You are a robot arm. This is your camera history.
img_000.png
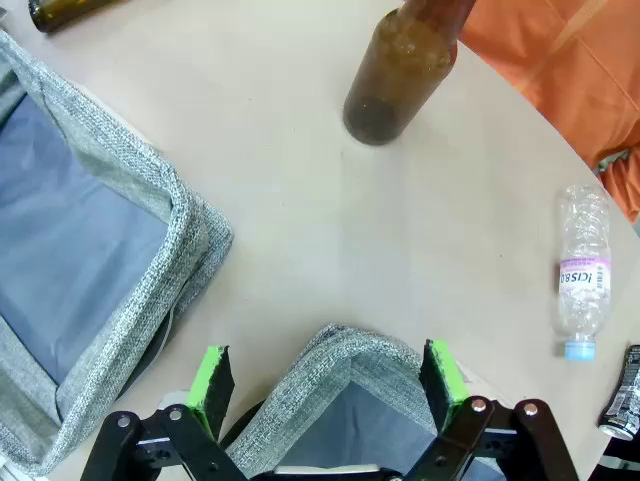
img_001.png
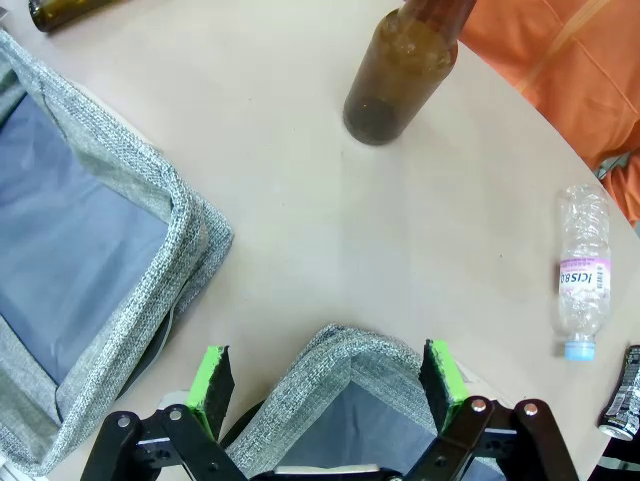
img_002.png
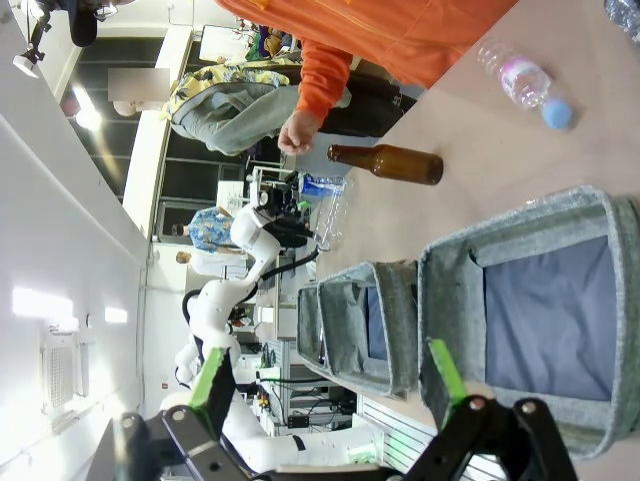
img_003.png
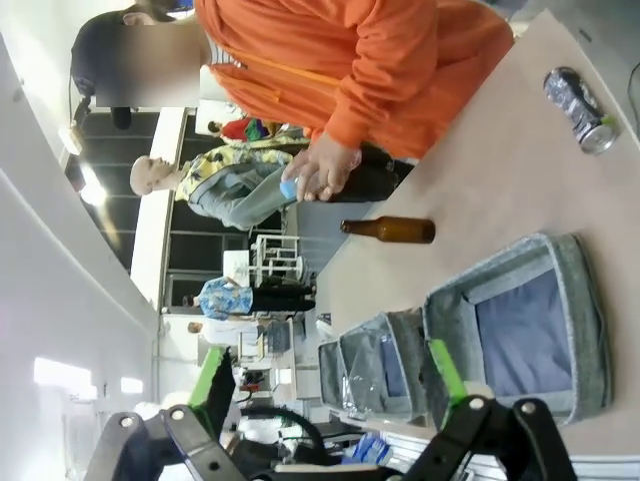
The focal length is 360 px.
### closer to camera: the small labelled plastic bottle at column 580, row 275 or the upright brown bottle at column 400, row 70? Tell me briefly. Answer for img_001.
Looks like the upright brown bottle.

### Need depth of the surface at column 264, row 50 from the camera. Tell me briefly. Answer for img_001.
0.294 metres from the camera.

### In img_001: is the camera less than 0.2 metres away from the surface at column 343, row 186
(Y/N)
N

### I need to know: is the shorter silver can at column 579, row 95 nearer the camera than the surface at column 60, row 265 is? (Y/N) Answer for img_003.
Y

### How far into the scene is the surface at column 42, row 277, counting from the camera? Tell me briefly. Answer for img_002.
Estimated at 2.185 metres.

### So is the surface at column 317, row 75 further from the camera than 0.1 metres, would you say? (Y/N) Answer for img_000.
Y

